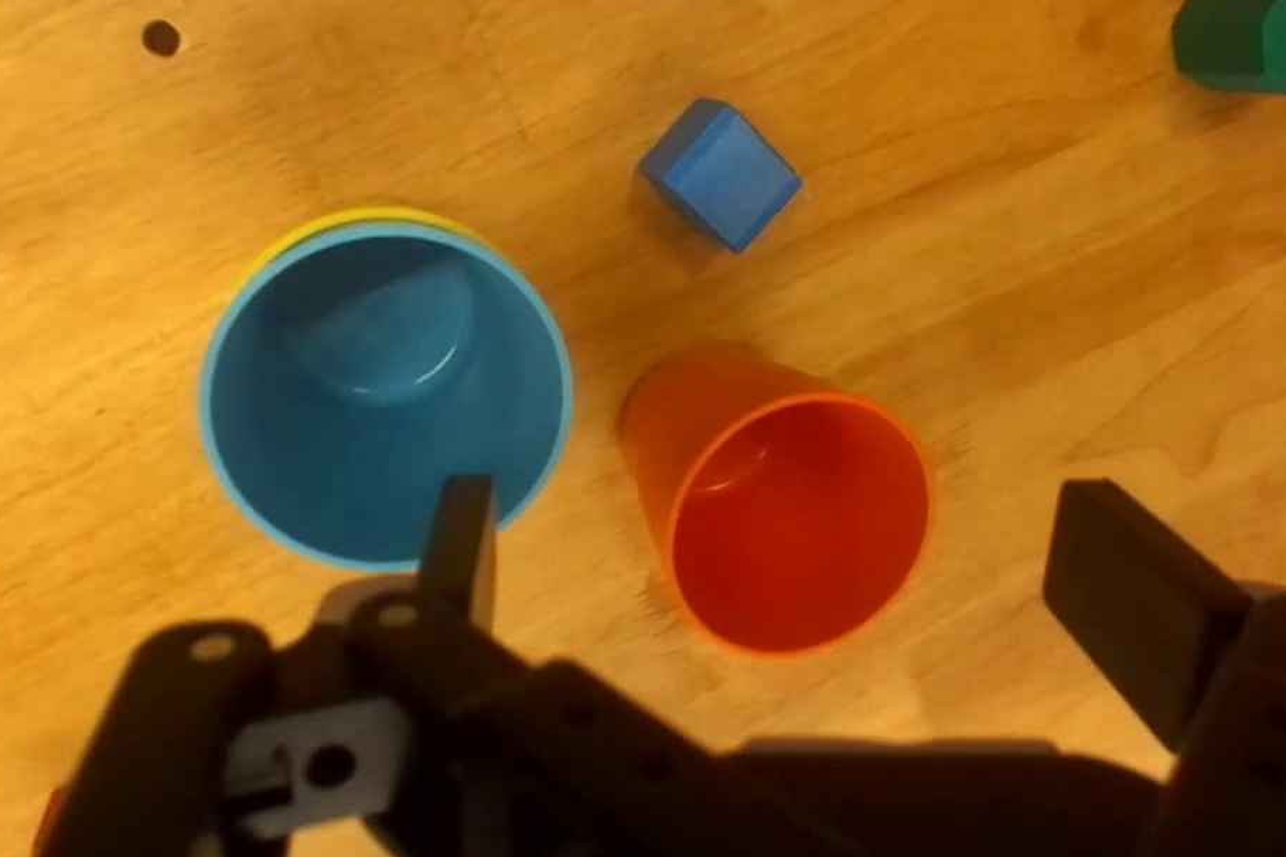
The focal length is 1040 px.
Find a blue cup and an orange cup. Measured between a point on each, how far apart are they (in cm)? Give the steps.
Blue cup: at (384, 382), depth ~ 30.7 cm
Orange cup: at (780, 471), depth ~ 35.0 cm
Gap across the image ~ 12.9 cm
Depth gap = 35.0 - 30.7 = 4.3 cm
Straight-line distance = sqrt(gap across the image**2 + depth gap**2) = sqrt(12.9**2 + 4.3**2) = 13.6 cm
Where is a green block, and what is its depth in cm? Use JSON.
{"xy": [1278, 14], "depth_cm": 30.7}
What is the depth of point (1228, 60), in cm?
32.4
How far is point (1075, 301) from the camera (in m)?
0.368
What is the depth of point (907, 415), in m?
0.369
